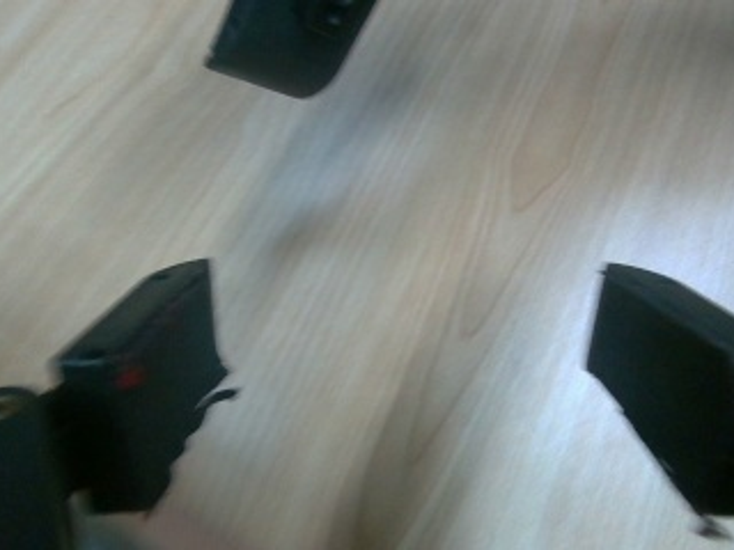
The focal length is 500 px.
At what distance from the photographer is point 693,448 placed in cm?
7.1

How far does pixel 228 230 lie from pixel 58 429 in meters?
0.152

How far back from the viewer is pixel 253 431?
18.1cm

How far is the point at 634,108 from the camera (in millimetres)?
222

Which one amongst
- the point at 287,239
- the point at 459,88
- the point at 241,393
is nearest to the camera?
the point at 241,393

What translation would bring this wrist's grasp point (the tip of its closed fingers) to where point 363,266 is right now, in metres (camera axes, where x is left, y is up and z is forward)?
(0.009, 0.011, 0.088)

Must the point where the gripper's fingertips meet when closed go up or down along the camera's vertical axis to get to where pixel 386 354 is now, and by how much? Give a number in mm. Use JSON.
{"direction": "down", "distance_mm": 22}

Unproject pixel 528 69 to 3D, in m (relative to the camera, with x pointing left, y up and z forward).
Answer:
(-0.075, 0.096, 0.233)

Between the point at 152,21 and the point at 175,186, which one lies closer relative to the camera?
the point at 175,186

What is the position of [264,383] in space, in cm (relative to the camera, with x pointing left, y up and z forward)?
(3.9, -4.1, 18.7)

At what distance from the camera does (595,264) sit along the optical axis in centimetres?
19.6

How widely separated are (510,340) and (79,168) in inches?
8.14

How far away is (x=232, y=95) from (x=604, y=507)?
0.230 m

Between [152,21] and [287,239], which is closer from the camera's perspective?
[287,239]

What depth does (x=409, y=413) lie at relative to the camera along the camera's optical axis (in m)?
0.180

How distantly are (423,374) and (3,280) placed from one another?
0.599 ft

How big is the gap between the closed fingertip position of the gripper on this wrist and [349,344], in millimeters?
80

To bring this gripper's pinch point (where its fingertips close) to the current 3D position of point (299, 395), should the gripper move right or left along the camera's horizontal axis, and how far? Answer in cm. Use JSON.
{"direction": "left", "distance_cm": 3.3}

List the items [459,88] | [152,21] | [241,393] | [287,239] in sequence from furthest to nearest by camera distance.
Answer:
[152,21] > [459,88] > [287,239] > [241,393]

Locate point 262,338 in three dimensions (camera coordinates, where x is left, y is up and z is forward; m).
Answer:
(0.041, -0.025, 0.194)

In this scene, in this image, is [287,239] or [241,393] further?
[287,239]

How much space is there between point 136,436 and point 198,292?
0.028 metres

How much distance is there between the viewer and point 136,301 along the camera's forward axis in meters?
0.083

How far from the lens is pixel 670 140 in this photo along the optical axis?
0.703 feet

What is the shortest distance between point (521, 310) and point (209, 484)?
0.131 m

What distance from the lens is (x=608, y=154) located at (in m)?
0.214

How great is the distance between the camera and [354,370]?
18.7 centimetres
